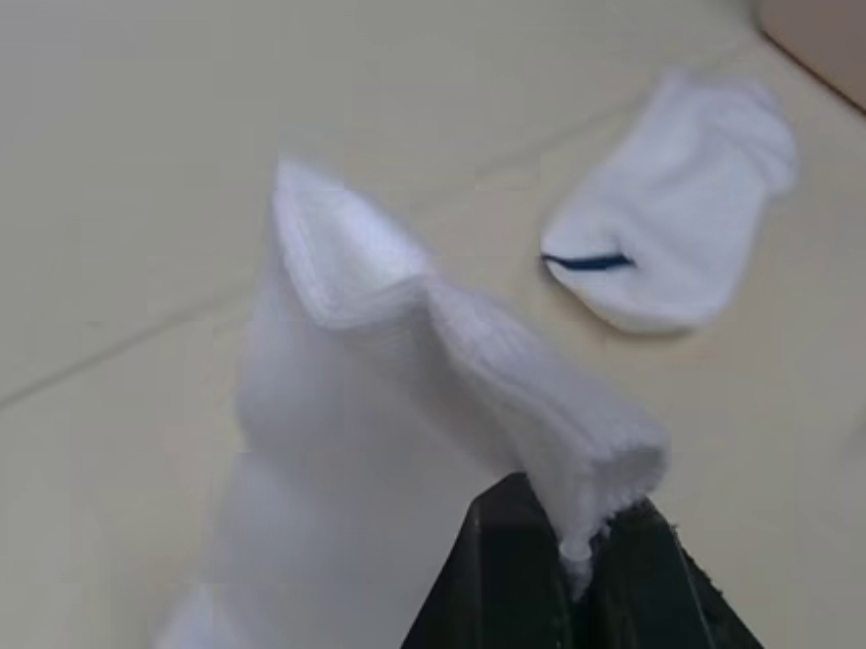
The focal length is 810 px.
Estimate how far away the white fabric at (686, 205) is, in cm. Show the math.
Actual span ≈ 7.9 cm
Endpoints: (617, 150), (748, 255)
Span in the image = √((748 − 617)² + (255 − 150)²) = 168 px
Depth = focal length × actual span / span in the image = 810 × 7.9 / 168 = 38.1 cm
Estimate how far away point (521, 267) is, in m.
0.333
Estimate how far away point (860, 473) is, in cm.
30.0
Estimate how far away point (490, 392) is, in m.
0.080
